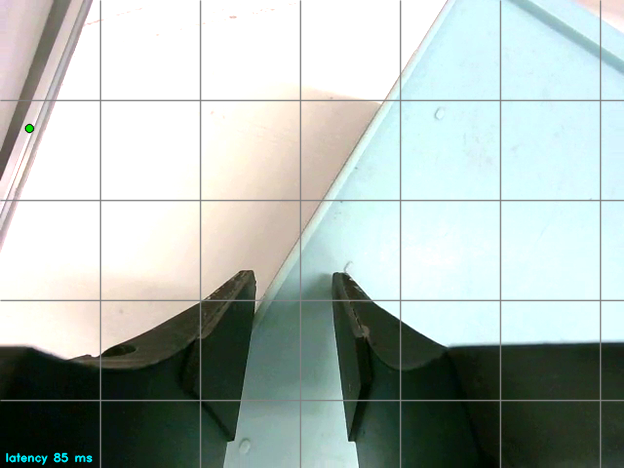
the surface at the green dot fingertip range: 32.0 cm.
